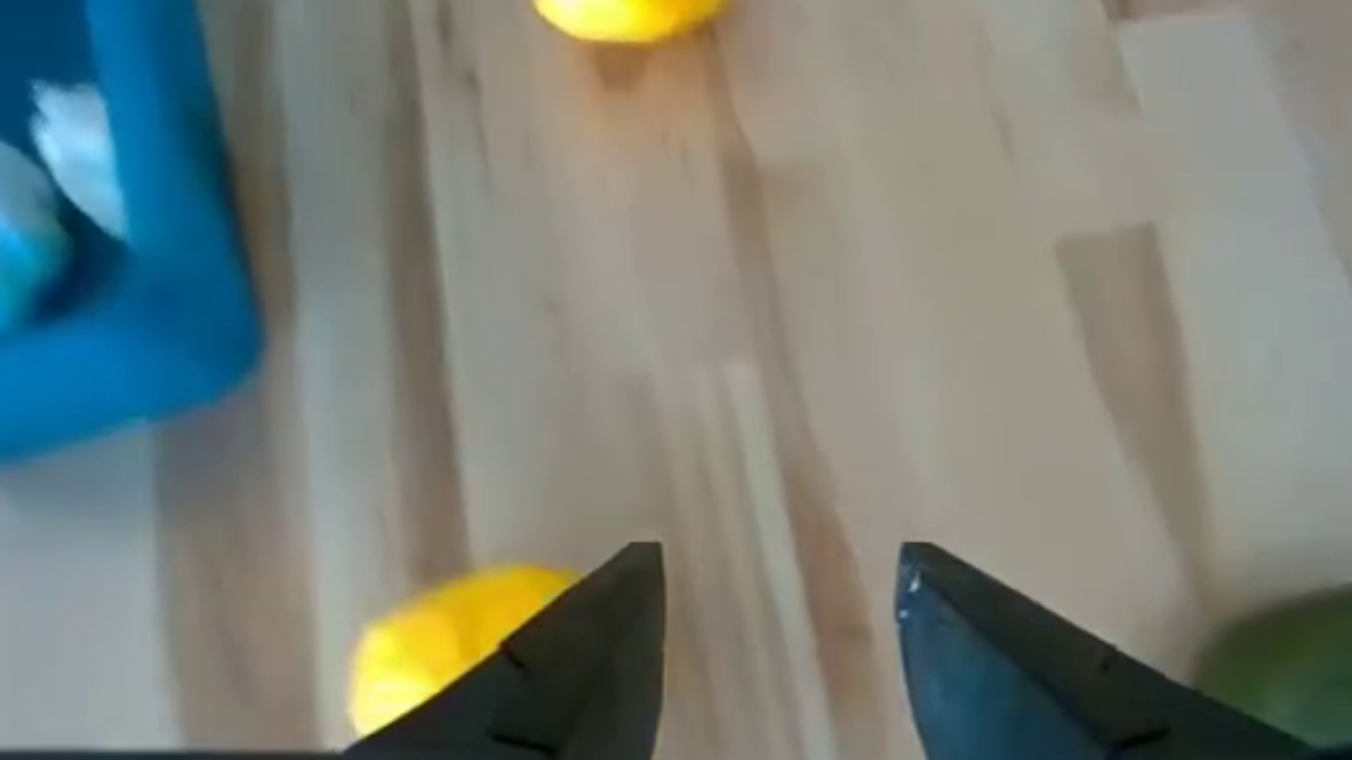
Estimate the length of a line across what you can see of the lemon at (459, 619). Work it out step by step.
Physical span ~ 5.1 cm
Edge pixels: (349, 694), (539, 567)
Apparent span = sqrt((539 - 349)**2 + (694 - 567)**2) = 229 px
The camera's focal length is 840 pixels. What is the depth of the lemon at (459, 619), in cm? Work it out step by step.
Distance from the camera = focal length * physical span / apparent span = 840 * 5.1 / 229 = 18.7 cm
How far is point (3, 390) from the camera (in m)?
0.189
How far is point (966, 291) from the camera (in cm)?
24.5
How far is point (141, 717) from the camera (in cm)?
22.2
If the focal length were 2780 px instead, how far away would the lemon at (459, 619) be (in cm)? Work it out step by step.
Distance from the camera = focal length * physical span / apparent span = 2780 * 5.1 / 229 = 61.9 cm
